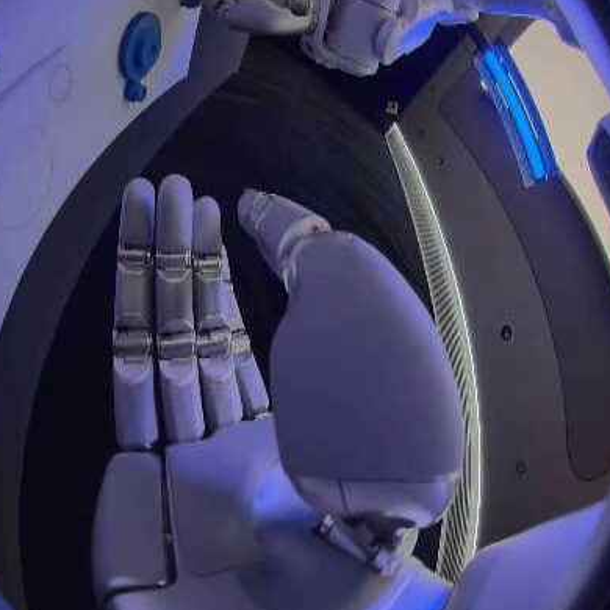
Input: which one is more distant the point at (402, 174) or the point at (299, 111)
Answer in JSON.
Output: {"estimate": "point at (402, 174)"}
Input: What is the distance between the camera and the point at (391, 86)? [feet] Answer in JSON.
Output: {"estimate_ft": 6.9}
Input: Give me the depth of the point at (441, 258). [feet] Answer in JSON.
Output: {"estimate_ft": 4.9}
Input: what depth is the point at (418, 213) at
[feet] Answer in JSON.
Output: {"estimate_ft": 5.8}
